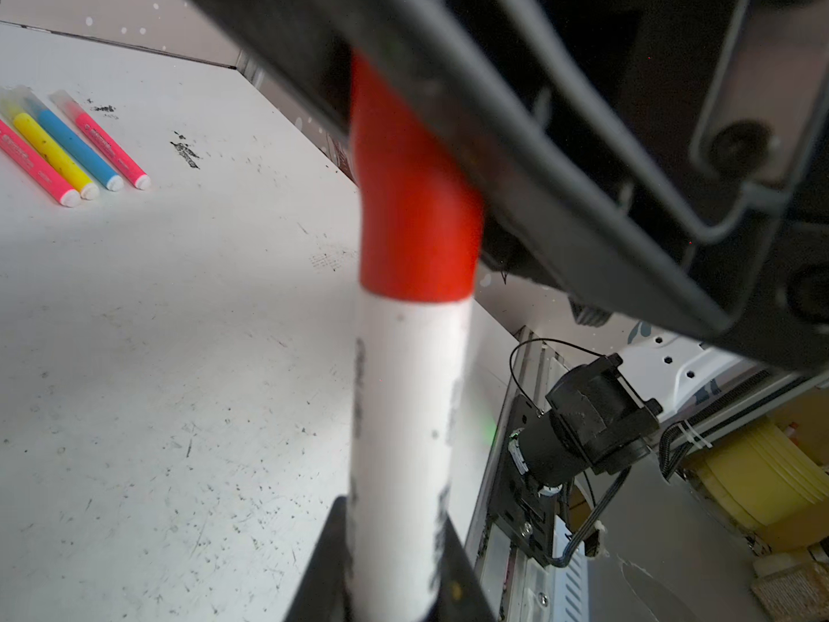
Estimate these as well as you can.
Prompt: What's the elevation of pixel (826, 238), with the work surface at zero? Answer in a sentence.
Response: Pixel (826, 238) is 10.9 inches above the work surface.

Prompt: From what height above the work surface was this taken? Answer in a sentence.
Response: The lens's height over the work surface is 10.6 inches.

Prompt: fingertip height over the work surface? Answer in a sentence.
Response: The tool tip's height over the work surface is 7.3 inches.

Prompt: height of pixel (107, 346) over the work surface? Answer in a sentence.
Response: Measured up from the work surface, pixel (107, 346) is at 0.0 inches.

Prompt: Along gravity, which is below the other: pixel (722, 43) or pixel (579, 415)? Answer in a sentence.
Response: The one that's lower is pixel (579, 415).

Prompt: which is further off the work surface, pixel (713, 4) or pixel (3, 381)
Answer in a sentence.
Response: The one that's higher is pixel (713, 4).

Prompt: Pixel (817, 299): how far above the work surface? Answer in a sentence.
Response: Relative to the work surface, the height of pixel (817, 299) is 10.7 inches.

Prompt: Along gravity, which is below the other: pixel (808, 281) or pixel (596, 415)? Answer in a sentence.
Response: Of pixel (808, 281) and pixel (596, 415), pixel (596, 415) is lower.

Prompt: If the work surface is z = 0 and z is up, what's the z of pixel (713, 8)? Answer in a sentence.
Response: Measured up from the work surface, pixel (713, 8) is at 11.4 inches.

